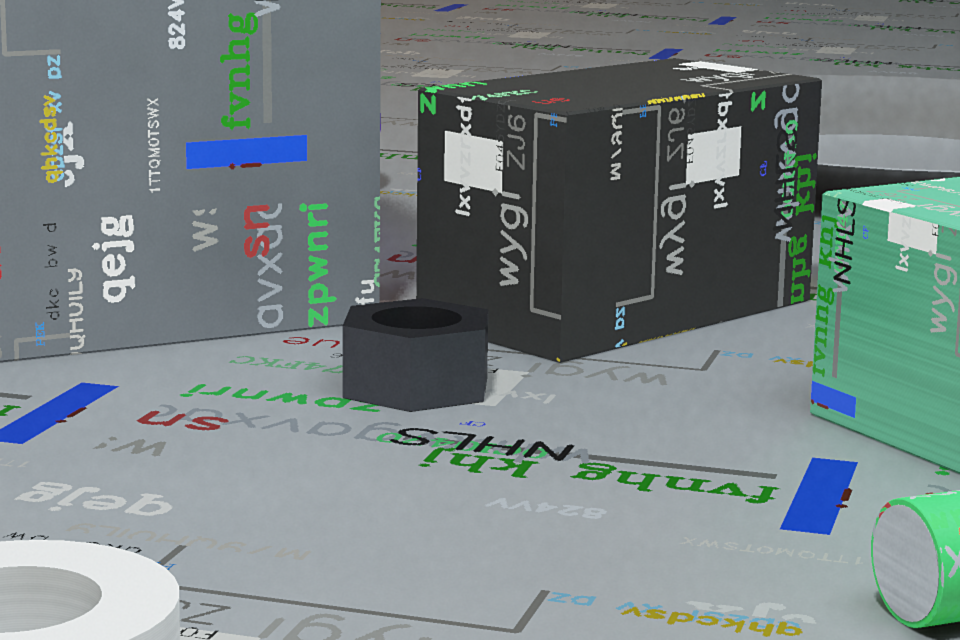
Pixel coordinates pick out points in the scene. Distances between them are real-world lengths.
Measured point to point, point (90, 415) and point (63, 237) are 6.9 cm apart.
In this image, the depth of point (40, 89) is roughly 58.6 cm.
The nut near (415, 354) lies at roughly 55.6 cm from the camera.
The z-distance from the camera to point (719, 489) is 50.3 cm.
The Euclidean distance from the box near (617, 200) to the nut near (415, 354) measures 9.1 cm.
